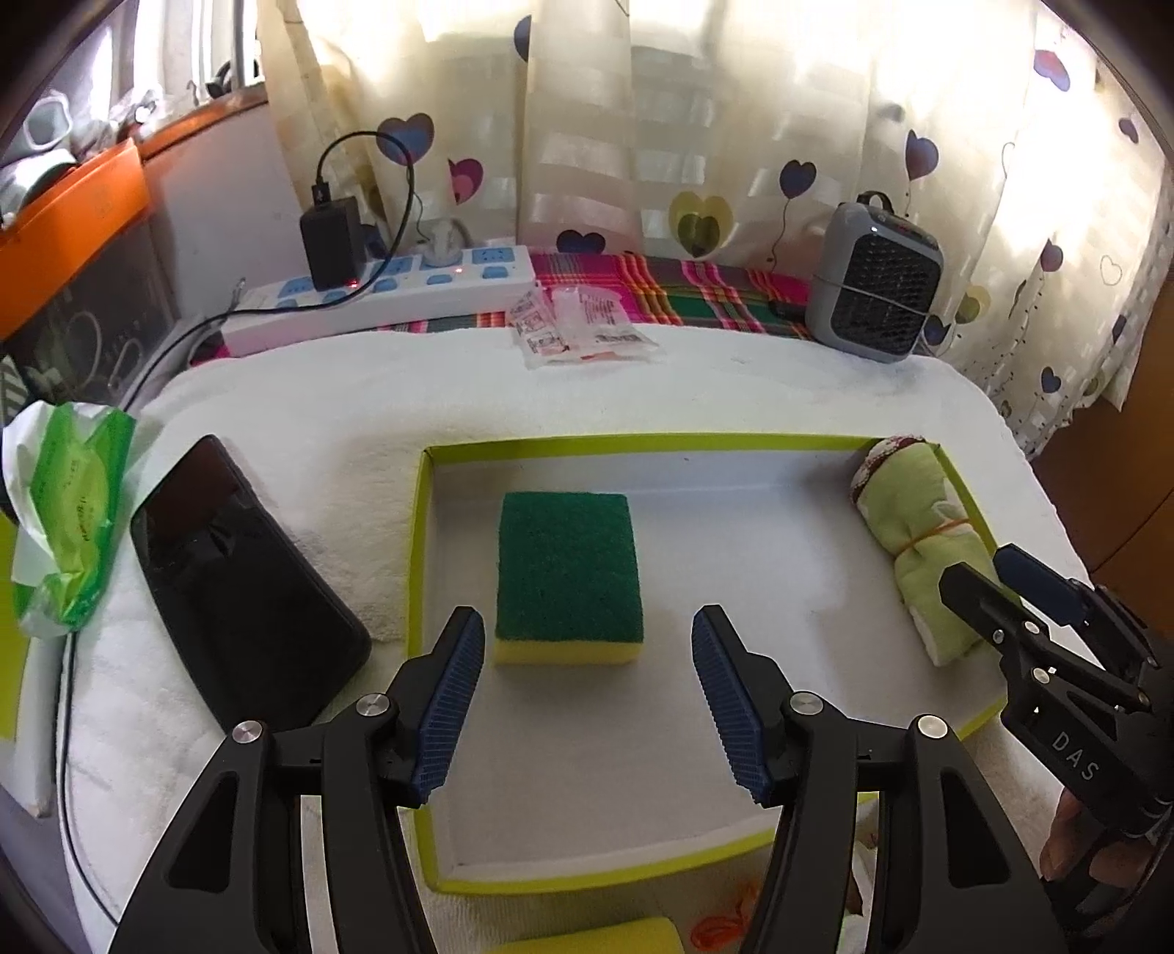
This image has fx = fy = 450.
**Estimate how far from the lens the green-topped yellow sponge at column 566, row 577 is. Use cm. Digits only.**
14.2

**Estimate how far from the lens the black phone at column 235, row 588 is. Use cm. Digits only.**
14.1

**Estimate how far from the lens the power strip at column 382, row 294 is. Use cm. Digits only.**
27.5

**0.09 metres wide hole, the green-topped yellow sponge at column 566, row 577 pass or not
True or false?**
True.

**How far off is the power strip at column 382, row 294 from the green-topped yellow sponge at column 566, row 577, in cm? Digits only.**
25.6

